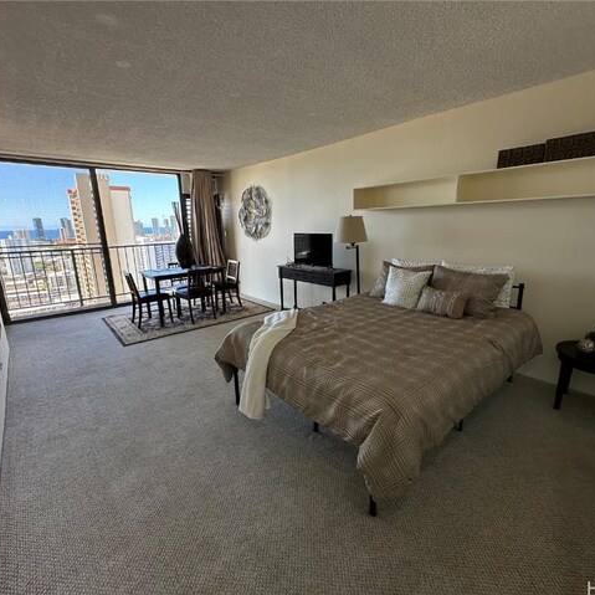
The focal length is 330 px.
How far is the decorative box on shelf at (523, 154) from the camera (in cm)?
259.0
